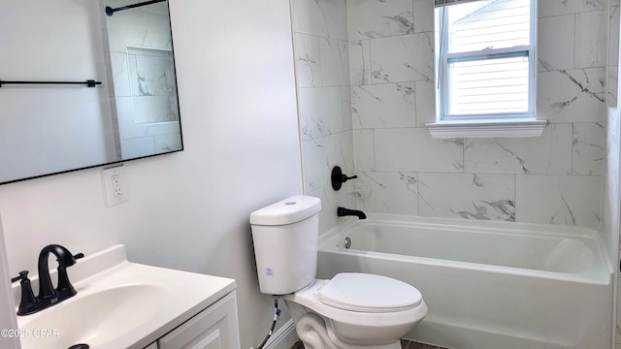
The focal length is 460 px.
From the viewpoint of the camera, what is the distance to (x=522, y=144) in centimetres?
290

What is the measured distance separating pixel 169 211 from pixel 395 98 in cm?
195

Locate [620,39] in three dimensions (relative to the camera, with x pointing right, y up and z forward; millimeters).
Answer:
(1400, 611, 2086)

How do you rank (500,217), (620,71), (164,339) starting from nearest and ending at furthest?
(164,339) < (620,71) < (500,217)

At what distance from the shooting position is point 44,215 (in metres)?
1.40

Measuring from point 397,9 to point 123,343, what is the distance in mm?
2776

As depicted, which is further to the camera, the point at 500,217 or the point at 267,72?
the point at 500,217

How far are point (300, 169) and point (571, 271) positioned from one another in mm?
1664

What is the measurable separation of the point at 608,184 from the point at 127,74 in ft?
7.77

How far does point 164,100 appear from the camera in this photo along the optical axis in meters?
1.82

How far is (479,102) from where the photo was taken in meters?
3.06

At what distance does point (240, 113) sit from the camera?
2260mm

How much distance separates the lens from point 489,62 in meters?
2.99

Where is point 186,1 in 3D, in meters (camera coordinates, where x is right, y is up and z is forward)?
(-0.52, 0.72, 1.93)

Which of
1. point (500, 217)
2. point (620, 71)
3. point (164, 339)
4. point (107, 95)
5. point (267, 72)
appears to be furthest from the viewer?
point (500, 217)

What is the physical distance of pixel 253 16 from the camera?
2363mm

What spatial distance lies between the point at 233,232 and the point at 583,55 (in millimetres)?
2206

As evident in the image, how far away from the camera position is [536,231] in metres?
2.88

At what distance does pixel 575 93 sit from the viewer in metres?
2.70

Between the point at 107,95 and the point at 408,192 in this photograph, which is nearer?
the point at 107,95

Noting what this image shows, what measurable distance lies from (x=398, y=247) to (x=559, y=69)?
1531 mm

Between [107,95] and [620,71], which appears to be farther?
[620,71]

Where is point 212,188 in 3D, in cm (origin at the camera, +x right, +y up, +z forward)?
(-44, -6, 209)
